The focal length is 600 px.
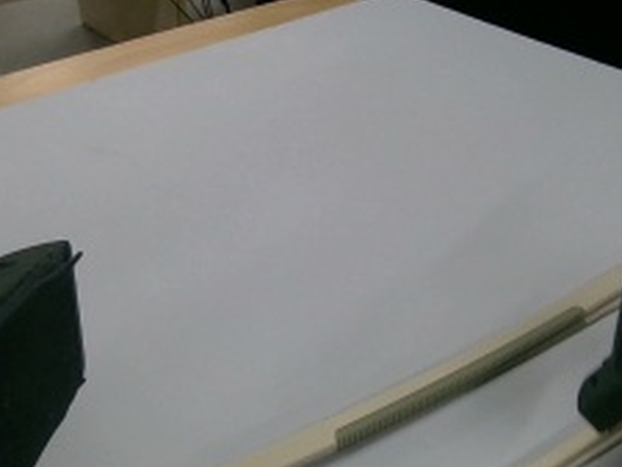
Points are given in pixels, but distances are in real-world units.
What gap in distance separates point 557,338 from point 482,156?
0.167 meters

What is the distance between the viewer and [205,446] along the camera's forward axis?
0.240 meters

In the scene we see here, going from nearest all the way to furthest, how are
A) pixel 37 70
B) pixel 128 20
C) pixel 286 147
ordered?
pixel 286 147
pixel 37 70
pixel 128 20

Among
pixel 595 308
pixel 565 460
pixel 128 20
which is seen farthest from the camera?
pixel 128 20

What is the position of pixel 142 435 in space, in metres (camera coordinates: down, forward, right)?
(0.082, 0.241, -0.069)

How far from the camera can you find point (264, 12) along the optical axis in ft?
2.147

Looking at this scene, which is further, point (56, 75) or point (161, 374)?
point (56, 75)

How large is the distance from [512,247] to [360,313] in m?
0.109

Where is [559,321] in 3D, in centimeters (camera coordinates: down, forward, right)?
(4.4, 30.4, 12.4)

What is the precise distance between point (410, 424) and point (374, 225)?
13.5cm

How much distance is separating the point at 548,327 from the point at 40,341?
270 mm

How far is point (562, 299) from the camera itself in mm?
319

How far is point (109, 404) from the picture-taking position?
9.83 inches

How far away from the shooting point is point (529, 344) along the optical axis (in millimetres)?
294

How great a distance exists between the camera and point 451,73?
1.746 ft

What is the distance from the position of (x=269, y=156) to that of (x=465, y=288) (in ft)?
0.534

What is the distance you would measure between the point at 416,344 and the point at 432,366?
1.4 centimetres

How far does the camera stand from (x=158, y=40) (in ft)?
1.925

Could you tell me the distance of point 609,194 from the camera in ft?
1.320

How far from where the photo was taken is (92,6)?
6.576ft

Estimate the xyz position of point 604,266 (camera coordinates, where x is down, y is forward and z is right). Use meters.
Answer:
(0.019, 0.345, 0.165)

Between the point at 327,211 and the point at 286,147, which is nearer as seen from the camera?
the point at 327,211

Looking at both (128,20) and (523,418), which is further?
(128,20)
